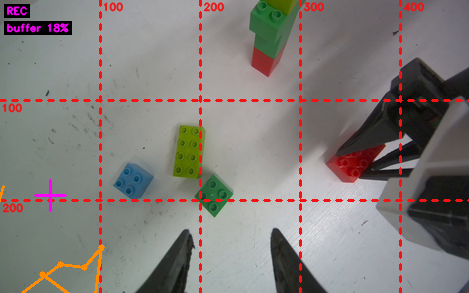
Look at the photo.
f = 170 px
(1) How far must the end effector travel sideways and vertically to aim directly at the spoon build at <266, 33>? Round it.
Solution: Pointing the fingers straight at the spoon build at <266, 33> calls for a shift of 3 centimeters right and 11 centimeters up.
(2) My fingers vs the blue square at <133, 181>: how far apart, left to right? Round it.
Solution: With respect to the gripper tips, the lateral displacement of the blue square at <133, 181> is 12 centimeters left.
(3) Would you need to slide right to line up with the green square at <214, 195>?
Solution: no
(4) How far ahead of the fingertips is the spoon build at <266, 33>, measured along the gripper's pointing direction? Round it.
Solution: Moving straight along its axis, the tool tip reaches the level of the spoon build at <266, 33> after 13 centimeters.
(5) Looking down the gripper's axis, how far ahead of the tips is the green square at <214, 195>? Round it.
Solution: The fingertips would draw even with the green square at <214, 195> after a forward move of 8 centimeters.
